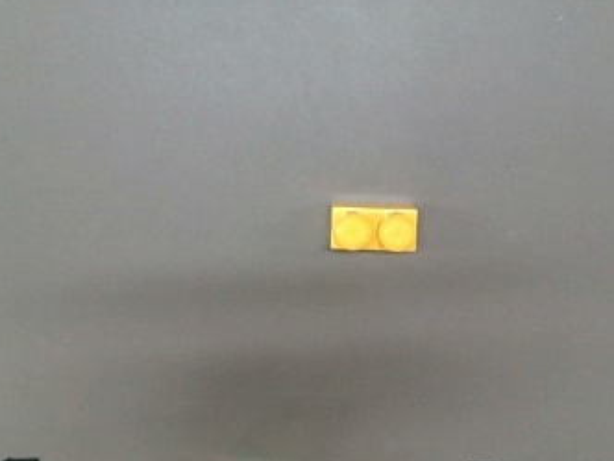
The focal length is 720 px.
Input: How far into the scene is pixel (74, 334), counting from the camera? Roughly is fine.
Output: 22 in
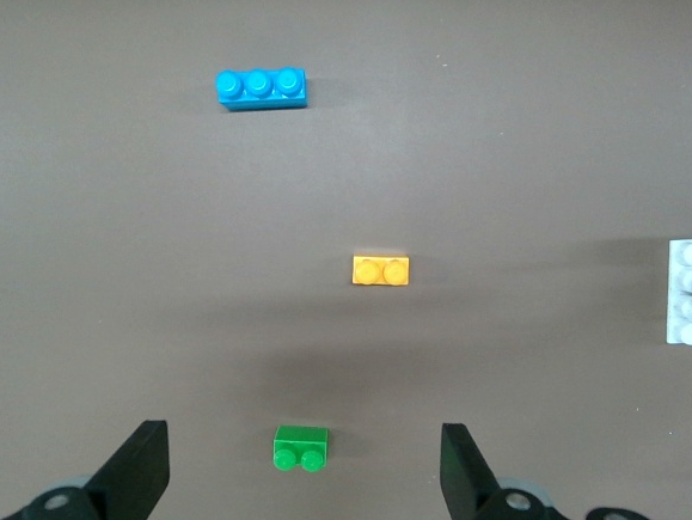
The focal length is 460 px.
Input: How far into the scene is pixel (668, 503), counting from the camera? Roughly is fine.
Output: 24 in
